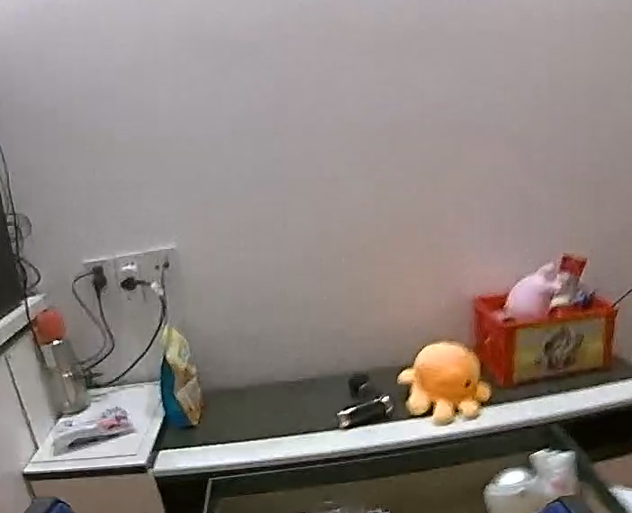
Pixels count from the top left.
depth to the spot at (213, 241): 1.32 meters
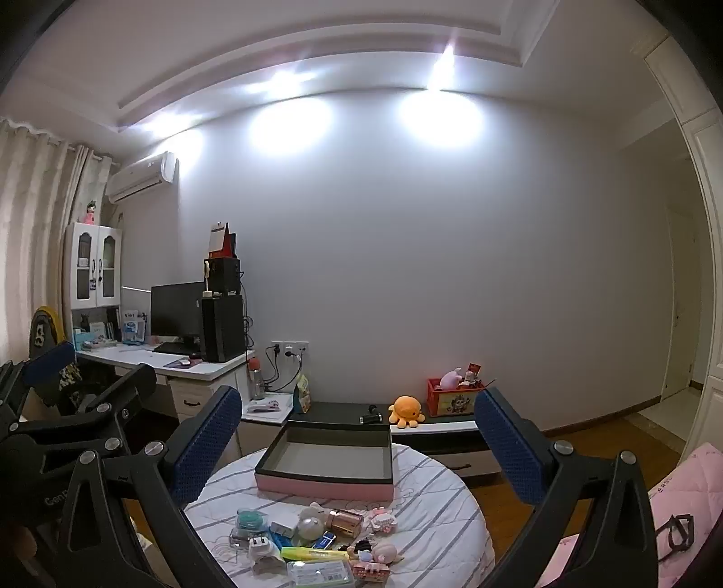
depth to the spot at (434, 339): 1.60 meters
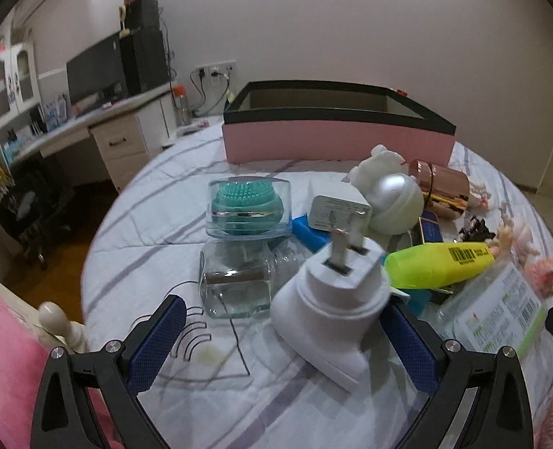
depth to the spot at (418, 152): 0.22 meters
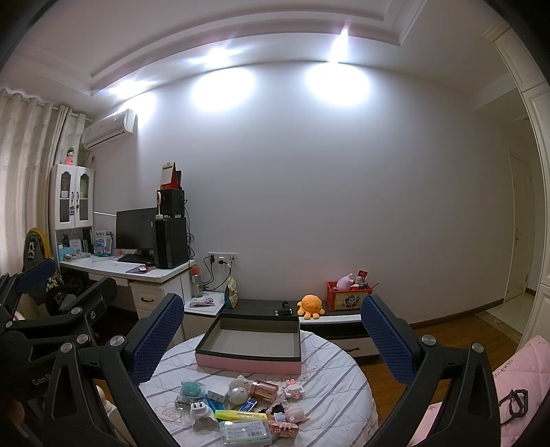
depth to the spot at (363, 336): 1.22 meters
